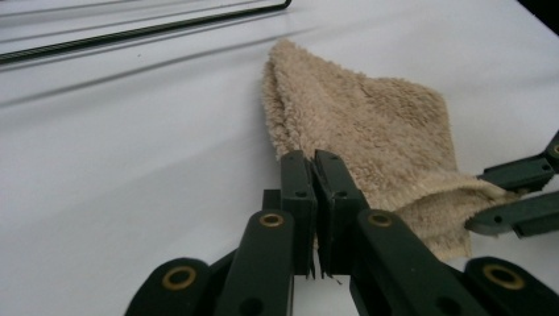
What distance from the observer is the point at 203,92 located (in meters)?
0.167

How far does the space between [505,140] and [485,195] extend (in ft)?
0.428

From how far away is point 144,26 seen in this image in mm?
176

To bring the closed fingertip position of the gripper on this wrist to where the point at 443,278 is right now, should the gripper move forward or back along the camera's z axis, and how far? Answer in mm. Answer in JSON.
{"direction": "back", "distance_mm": 62}

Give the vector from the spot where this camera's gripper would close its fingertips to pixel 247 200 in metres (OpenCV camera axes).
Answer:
(-0.026, 0.014, 0.031)

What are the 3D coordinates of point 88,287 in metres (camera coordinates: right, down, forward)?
(-0.073, 0.050, 0.109)

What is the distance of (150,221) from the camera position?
0.415ft

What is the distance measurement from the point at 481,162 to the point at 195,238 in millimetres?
210

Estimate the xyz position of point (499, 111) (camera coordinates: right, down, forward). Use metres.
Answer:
(0.196, -0.042, 0.254)

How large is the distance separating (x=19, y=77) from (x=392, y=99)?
208 millimetres

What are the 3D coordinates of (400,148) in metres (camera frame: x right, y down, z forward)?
(0.071, -0.006, 0.170)

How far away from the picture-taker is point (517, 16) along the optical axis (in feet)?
1.237

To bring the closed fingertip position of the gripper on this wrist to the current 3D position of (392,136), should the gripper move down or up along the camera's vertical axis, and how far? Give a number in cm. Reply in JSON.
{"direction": "up", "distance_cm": 2.1}

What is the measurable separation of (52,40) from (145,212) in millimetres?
111

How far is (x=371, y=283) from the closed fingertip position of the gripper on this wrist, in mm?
52

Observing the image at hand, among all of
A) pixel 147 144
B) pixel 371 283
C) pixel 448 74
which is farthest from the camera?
pixel 448 74

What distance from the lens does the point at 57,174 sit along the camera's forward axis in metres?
0.124

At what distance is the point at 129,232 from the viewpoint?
12.2 centimetres

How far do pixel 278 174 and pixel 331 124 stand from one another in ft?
0.141

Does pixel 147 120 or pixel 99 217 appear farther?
pixel 147 120

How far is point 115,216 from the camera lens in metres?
0.123

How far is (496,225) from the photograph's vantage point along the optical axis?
0.135 metres

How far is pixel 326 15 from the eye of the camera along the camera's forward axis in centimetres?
24.2

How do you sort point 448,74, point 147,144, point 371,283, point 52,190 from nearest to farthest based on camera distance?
point 371,283, point 52,190, point 147,144, point 448,74

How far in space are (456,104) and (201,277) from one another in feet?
0.835

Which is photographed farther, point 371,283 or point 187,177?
point 187,177
